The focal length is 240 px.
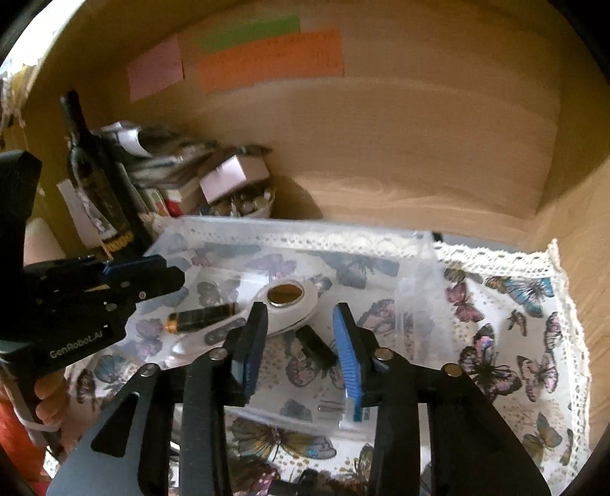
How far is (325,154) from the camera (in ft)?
0.974

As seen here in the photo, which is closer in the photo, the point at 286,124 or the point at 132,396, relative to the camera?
the point at 132,396

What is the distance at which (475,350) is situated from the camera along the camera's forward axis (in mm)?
160

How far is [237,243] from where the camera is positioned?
0.298 meters

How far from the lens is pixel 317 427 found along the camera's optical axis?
0.456ft

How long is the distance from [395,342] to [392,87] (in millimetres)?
276

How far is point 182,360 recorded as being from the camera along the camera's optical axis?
0.170m

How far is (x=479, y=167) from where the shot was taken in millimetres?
230

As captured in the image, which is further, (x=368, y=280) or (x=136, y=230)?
(x=136, y=230)

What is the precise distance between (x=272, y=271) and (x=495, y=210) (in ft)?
1.084

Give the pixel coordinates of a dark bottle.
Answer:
(95,183)

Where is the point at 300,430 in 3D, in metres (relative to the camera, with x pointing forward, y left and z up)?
(0.137, -0.001, -0.131)

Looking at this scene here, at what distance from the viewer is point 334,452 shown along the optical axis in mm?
121

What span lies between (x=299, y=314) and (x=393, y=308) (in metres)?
0.096

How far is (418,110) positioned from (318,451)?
13.82 inches

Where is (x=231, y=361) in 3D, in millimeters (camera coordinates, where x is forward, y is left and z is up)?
(74, 23, -38)

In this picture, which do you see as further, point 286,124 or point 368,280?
point 286,124

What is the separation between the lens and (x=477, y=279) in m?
0.218

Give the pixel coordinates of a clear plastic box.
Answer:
(290, 229)
